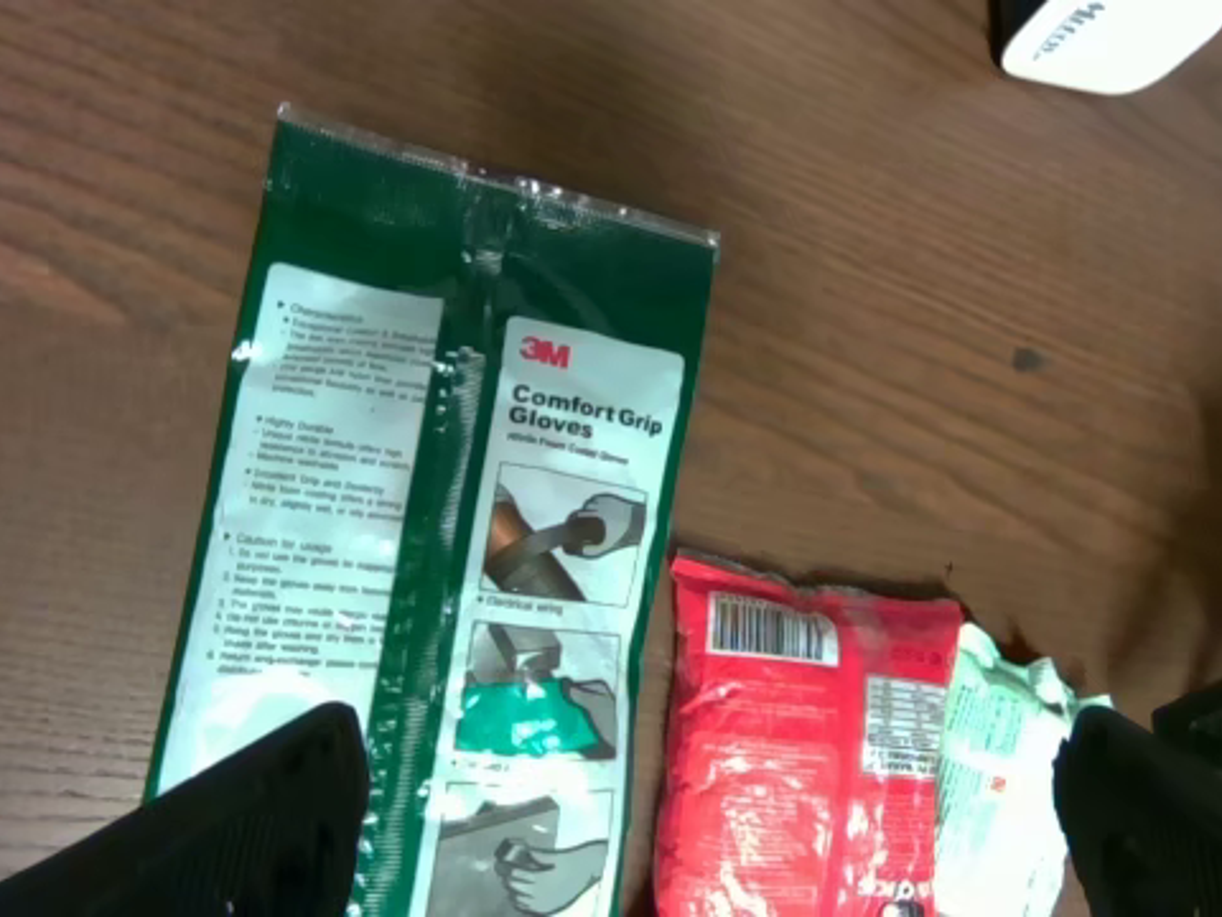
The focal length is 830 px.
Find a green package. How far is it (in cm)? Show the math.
Pixel: (472, 329)
Edge pixels: (210, 489), (657, 575)
Size in pixels = √((657 − 210)² + (575 − 489)²) = 455 px
True size ≈ 13.3 cm
Distance = focal length × true size ÷ size in pixels = 830 × 13.3 ÷ 455 = 24.3 cm
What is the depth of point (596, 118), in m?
0.290
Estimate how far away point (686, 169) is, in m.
0.301
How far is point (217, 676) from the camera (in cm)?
22.3
